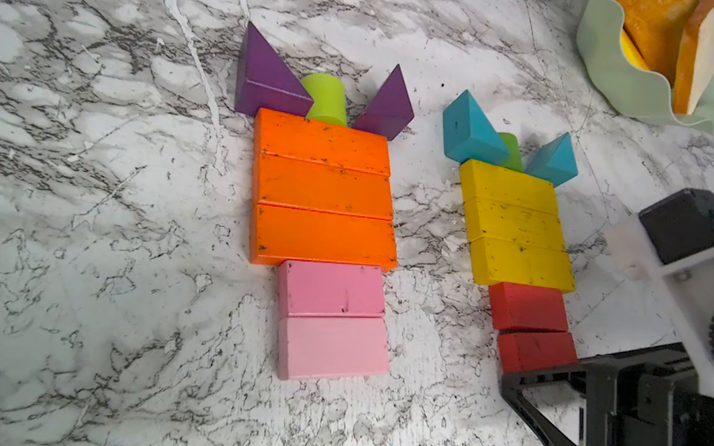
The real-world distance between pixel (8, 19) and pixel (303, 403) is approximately 239 millimeters.
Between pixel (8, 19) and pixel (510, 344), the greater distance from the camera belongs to pixel (510, 344).
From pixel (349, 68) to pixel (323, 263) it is 150 millimeters.
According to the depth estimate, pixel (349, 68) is 306 millimeters from the camera.
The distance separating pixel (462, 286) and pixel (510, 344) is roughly 47 millimeters.
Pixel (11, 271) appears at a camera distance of 168 millimeters.
